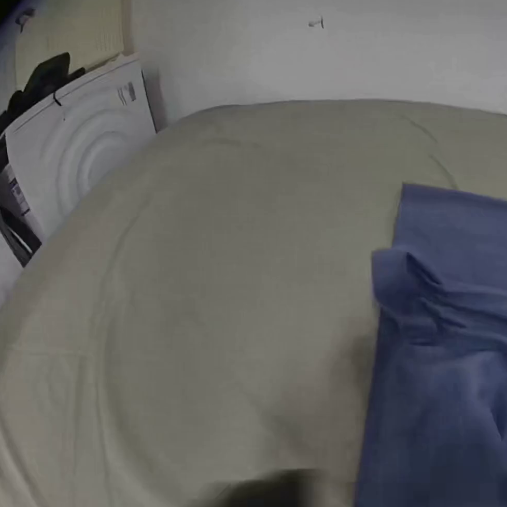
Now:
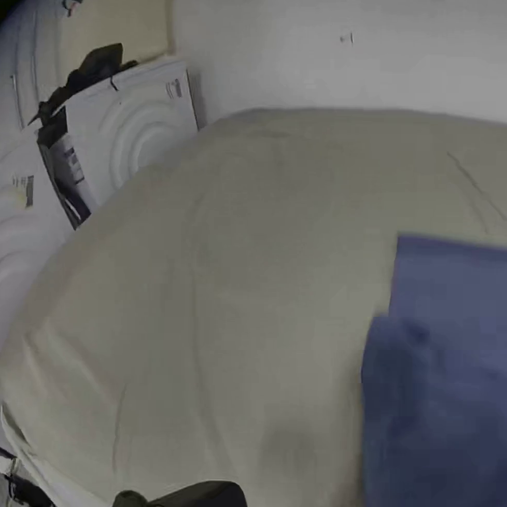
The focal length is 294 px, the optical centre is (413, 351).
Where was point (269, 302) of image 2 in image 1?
[169, 442]
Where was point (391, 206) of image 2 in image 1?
[344, 247]
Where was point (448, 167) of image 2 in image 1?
[431, 174]
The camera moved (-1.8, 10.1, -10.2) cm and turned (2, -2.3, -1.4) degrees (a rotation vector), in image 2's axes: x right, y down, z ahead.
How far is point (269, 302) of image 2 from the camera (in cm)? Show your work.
Same point in image 1: (169, 442)
Lens distortion: too large to triangulate
Depth by eye ≈ 24.0 cm
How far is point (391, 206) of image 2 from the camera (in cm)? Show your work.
Same point in image 1: (344, 247)
Lens distortion: too large to triangulate
Depth by eye ≈ 33.6 cm
